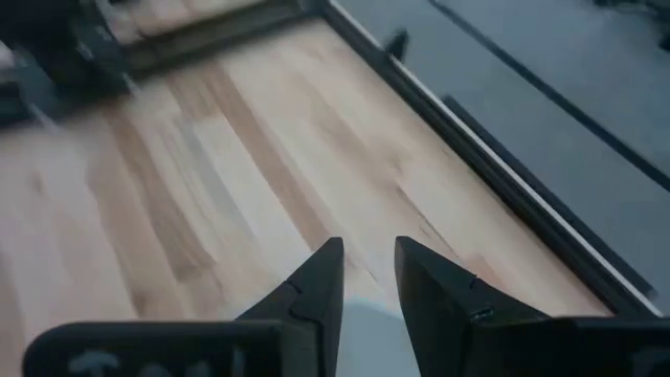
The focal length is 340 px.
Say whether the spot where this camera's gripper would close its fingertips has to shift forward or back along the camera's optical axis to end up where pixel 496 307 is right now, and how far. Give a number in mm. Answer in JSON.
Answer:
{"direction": "back", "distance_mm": 48}

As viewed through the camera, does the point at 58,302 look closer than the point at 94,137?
Yes

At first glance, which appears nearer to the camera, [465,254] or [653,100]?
[465,254]

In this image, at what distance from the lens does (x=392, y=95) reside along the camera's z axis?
1.595 ft

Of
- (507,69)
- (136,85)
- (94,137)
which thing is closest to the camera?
(94,137)

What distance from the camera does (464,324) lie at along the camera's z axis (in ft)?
0.197

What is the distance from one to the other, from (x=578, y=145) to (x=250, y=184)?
1.757 meters

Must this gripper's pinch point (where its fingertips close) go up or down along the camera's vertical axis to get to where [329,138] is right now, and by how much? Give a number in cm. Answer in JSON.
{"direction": "up", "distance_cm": 8.5}

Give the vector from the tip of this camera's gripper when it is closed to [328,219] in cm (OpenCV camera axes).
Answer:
(-1.9, 1.4, 27.5)

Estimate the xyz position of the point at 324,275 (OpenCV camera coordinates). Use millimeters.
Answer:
(-3, 19, 76)

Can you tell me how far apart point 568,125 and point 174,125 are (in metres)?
1.856

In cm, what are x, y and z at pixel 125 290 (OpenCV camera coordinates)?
(-20.8, 9.9, 33.2)

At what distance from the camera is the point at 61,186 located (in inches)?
15.14

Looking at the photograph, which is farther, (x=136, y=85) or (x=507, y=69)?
(x=507, y=69)

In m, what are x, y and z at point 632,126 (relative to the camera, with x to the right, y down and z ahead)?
(1.492, -0.323, 1.690)

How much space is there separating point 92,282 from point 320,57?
41.0 cm

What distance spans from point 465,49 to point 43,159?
79.86 inches

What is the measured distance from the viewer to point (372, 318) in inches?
13.17

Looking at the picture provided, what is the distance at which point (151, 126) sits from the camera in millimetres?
434

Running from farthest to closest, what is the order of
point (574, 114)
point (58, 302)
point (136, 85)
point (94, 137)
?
point (574, 114), point (136, 85), point (94, 137), point (58, 302)

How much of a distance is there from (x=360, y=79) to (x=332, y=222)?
0.771 ft

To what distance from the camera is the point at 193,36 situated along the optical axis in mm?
508

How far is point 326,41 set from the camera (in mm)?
537

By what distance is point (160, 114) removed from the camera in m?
0.445

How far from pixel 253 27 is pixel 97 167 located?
301 millimetres

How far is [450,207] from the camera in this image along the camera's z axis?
0.401 meters

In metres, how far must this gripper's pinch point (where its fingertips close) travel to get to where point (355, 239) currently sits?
0.267
